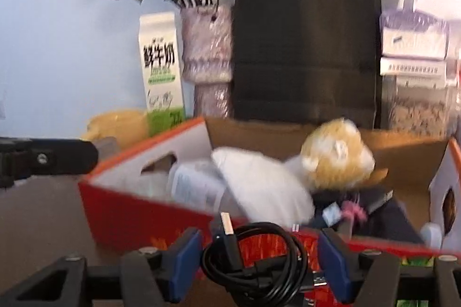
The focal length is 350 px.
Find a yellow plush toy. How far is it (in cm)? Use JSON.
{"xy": [336, 159], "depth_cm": 27.3}
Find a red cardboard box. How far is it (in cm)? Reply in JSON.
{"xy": [427, 171], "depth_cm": 37.9}
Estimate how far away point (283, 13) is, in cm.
55.7
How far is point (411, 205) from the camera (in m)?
0.36
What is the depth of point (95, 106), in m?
0.99
